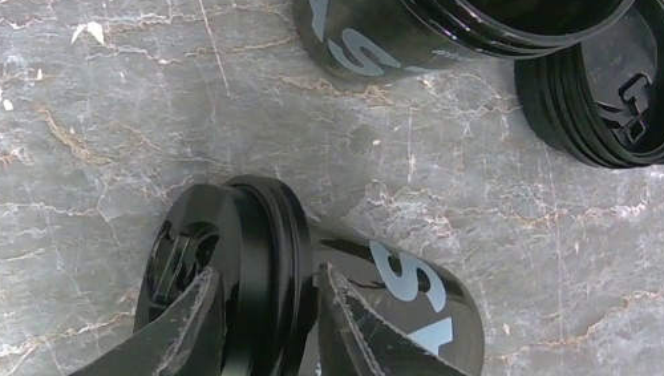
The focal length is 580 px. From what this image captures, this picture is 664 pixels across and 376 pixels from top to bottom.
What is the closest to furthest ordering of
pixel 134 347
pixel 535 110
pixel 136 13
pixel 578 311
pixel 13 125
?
pixel 134 347 → pixel 13 125 → pixel 136 13 → pixel 535 110 → pixel 578 311

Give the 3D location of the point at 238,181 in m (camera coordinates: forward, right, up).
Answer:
(0.181, -0.030, 0.002)

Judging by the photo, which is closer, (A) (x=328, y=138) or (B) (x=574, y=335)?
(A) (x=328, y=138)

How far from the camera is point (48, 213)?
19.9cm

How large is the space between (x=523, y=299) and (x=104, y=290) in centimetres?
19.3

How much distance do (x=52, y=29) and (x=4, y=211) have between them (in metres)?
0.07

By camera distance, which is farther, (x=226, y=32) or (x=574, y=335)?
(x=574, y=335)

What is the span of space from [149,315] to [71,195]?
0.180 ft

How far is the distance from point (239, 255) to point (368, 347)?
63mm

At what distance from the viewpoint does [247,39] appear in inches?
9.26

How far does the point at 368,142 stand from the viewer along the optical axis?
0.25 m

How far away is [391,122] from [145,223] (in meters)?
0.12

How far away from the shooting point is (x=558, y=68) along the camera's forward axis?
25.7 cm

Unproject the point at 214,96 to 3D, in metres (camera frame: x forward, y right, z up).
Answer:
(0.228, -0.047, 0.036)

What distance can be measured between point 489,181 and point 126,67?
170 millimetres

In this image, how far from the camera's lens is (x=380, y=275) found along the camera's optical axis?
0.19m

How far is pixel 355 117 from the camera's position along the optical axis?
252 mm

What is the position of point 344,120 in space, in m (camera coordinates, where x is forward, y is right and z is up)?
(0.250, 0.005, 0.029)

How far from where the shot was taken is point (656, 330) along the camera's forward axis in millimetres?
316

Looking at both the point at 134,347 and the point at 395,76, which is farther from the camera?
the point at 395,76

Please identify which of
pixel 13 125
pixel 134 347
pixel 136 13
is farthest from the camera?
pixel 136 13

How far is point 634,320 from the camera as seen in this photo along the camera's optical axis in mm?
310

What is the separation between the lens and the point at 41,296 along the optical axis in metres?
0.20
